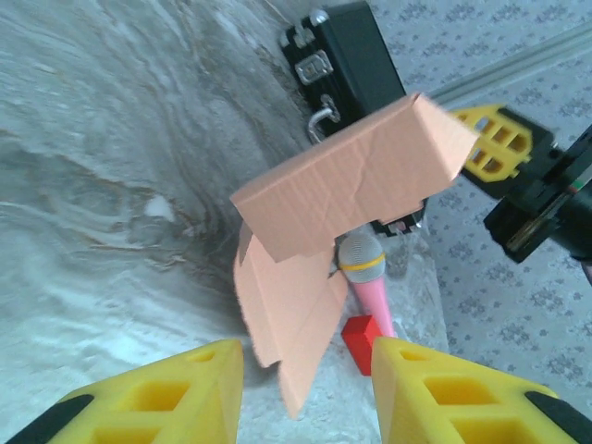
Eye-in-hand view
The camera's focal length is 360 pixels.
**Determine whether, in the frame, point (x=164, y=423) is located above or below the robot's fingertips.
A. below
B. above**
A.

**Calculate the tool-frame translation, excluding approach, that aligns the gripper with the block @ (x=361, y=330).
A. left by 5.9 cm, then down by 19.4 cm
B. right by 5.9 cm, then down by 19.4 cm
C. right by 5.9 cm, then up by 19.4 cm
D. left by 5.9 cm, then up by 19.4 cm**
B.

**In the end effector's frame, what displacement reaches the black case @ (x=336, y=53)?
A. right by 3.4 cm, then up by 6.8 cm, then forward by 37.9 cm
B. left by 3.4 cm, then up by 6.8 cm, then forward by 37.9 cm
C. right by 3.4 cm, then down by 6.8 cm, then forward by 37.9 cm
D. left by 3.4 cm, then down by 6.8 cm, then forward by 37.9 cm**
A.

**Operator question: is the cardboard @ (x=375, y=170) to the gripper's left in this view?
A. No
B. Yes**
A.

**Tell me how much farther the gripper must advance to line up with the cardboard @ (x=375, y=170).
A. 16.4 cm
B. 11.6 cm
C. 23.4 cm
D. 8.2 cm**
D.

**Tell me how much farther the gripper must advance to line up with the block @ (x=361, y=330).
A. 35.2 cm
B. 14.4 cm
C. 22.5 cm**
C.

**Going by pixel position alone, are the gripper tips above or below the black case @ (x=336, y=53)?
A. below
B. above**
A.

